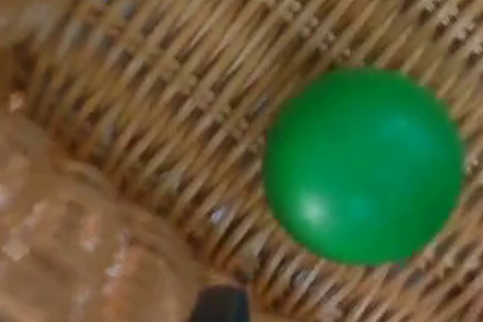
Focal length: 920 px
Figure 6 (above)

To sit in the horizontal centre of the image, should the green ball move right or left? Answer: left
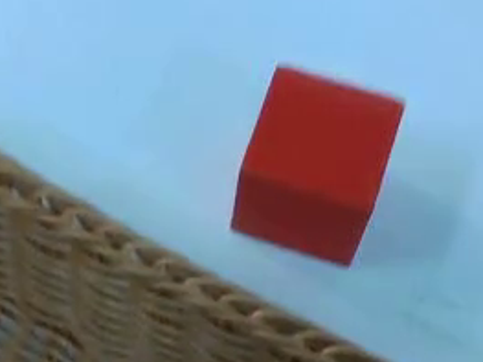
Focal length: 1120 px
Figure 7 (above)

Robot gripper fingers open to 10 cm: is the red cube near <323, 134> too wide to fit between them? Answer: nope
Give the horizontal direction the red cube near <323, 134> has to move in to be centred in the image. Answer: left
